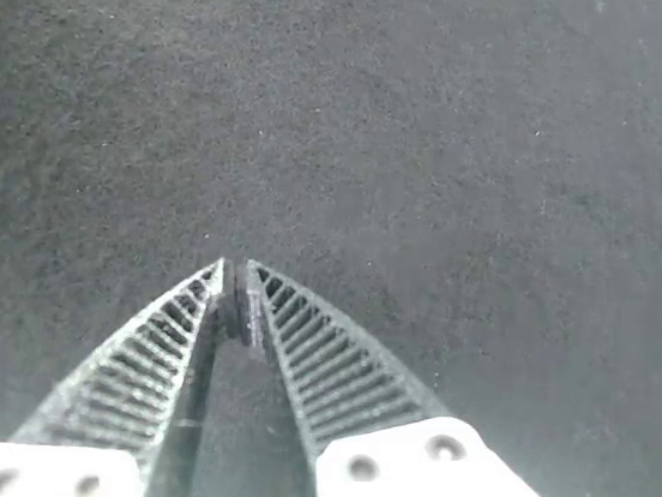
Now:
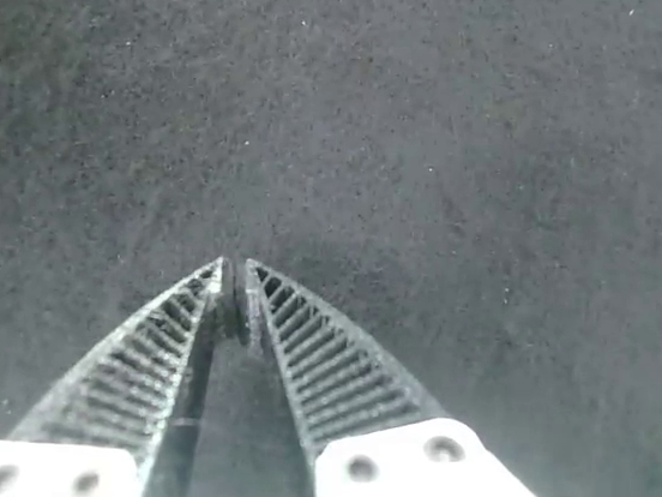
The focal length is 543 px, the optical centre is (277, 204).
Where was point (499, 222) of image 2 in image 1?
[429, 312]
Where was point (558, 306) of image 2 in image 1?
[481, 390]
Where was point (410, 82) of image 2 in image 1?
[352, 186]
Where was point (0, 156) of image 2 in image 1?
out of view
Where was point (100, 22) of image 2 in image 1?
[80, 125]
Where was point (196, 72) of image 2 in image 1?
[164, 172]
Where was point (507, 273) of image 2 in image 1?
[436, 359]
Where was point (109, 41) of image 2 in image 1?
[88, 142]
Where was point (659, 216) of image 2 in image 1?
[566, 310]
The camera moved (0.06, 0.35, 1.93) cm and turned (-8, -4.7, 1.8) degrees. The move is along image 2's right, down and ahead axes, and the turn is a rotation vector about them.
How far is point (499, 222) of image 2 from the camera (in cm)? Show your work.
Same point in image 1: (429, 312)
Lens distortion: small
Without the rotation = (429, 312) rotated by (8, 4.7, -1.8) degrees = (477, 231)
Parallax in x = 477 - 499 = -22 px
Pixels from centre = 477 - 277 = 200 px
Depth = (focal length × move right - pixels from centre × move ahead) / parallax = (543 × 0.06 - 200 × 1.93) / (-22) = (32.58 - 386) / (-22) = -353.42 / (-22) = 16.1 cm
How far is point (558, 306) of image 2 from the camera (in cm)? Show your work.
Same point in image 1: (481, 390)
Lens distortion: small
Without the rotation = (481, 390) rotated by (8, 4.7, -1.8) degrees = (530, 306)
Parallax in x = 530 - 558 = -28 px
Pixels from centre = 530 - 277 = 253 px
Depth = (focal length × move right - pixels from centre × move ahead) / parallax = (543 × 0.06 - 253 × 1.93) / (-28) = (32.58 - 488.29) / (-28) = -455.71 / (-28) = 16.3 cm
